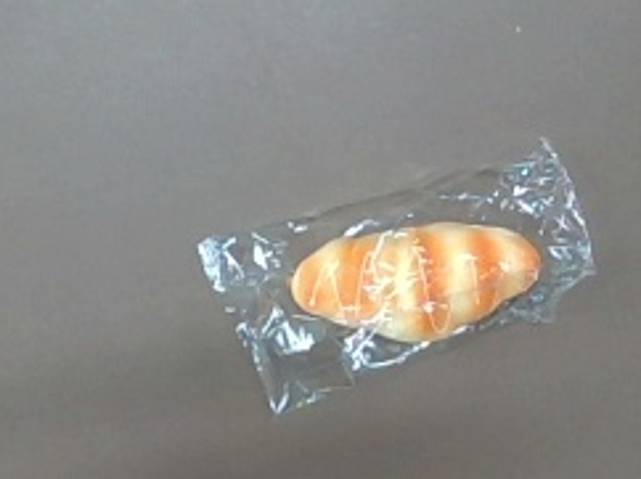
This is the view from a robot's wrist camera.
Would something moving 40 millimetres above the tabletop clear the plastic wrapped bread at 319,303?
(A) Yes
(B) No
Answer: (A)
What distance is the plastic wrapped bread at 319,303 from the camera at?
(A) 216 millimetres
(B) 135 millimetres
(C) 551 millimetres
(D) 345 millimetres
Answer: (C)
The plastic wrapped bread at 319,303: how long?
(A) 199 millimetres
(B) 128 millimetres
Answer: (A)
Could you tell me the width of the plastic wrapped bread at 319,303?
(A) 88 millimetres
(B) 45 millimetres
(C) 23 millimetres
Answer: (A)
